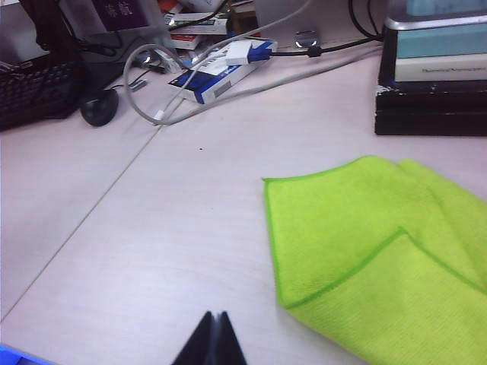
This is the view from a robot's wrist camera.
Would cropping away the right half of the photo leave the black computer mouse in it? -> yes
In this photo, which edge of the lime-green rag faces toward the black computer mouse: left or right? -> left
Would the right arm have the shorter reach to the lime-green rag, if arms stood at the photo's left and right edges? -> yes
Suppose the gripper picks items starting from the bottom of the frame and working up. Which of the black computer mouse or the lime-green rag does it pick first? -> the lime-green rag
